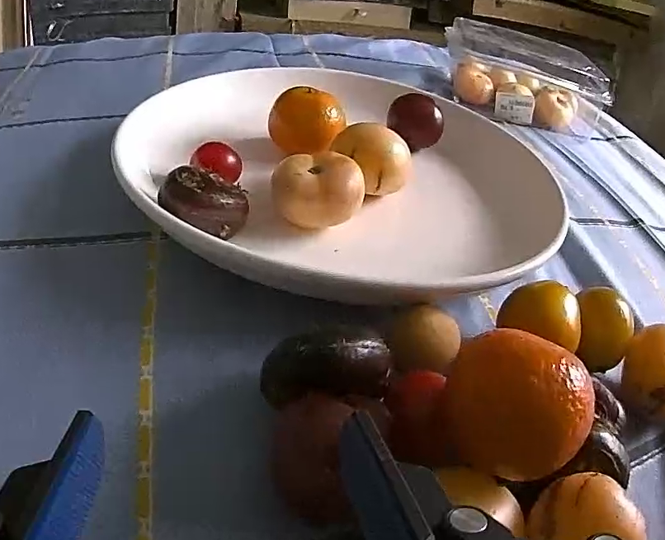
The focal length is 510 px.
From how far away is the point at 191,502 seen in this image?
14.1 cm

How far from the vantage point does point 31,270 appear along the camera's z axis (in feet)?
0.674

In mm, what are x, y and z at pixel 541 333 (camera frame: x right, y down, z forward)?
(84, 24, 188)

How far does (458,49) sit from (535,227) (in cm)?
29.5

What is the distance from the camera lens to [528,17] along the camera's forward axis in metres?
1.213

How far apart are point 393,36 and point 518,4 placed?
1.216ft

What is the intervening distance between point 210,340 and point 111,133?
20.9 cm

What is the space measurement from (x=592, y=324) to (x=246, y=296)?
0.154 metres

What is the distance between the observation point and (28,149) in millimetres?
295

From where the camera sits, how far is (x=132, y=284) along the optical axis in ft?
0.689

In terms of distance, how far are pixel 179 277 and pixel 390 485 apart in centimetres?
15.8

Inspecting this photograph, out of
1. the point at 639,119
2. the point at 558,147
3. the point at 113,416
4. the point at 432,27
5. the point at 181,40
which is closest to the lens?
the point at 113,416

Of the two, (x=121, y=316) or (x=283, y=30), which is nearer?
(x=121, y=316)

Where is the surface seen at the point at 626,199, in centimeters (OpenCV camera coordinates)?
(25.2, -6.0, 37.5)

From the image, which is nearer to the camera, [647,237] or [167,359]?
[167,359]

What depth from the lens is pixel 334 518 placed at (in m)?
0.132

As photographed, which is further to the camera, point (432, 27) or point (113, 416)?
point (432, 27)

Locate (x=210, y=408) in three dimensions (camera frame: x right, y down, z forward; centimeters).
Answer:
(-4.2, 4.9, 16.9)

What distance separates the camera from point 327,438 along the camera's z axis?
130 mm

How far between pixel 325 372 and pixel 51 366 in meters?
0.106

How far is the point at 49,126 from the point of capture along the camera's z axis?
12.75 inches

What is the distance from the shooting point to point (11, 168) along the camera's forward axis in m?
0.274

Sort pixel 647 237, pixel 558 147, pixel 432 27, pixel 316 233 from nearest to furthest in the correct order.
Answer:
pixel 316 233
pixel 647 237
pixel 558 147
pixel 432 27
